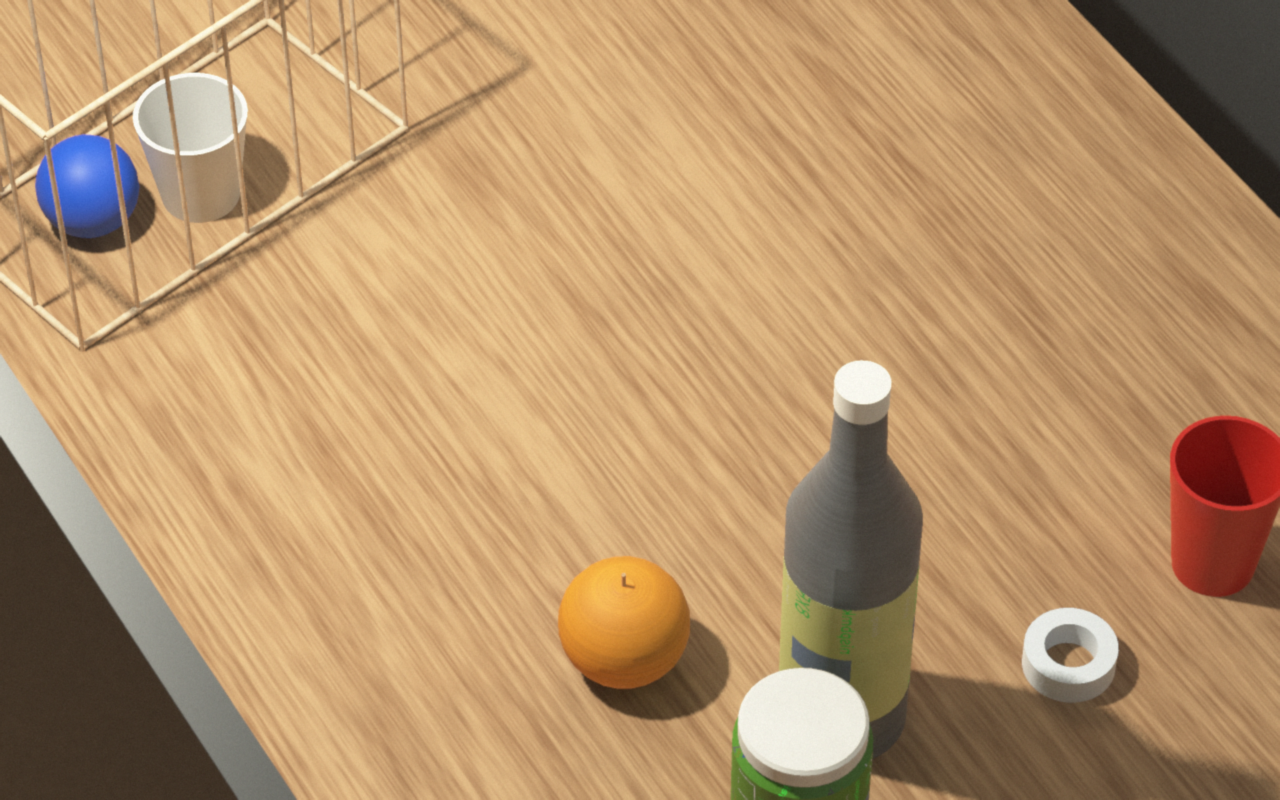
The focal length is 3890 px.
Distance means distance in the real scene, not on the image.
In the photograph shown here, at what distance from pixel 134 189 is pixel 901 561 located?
64.1cm

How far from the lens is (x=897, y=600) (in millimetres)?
2156

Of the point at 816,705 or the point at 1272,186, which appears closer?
the point at 816,705

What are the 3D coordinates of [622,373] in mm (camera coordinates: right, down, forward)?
(-11, -17, 2456)

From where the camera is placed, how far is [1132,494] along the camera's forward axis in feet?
7.85

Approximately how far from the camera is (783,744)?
82.71 inches

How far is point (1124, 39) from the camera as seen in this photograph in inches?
117.66

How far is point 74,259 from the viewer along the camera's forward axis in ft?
8.26

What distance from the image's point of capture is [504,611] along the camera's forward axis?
2.34 metres

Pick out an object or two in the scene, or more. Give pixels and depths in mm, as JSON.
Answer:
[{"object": "cup", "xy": [196, 144], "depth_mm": 2555}]

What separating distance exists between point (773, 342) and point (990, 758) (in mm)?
341

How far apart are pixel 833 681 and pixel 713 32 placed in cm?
66.3

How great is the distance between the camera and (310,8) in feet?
8.52

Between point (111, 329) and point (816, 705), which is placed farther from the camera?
point (111, 329)

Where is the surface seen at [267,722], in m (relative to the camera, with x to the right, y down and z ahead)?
(-0.219, 0.190, 2.284)

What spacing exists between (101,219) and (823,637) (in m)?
0.60

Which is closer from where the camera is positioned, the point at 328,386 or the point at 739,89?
the point at 328,386

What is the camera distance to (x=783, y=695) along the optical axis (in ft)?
6.96
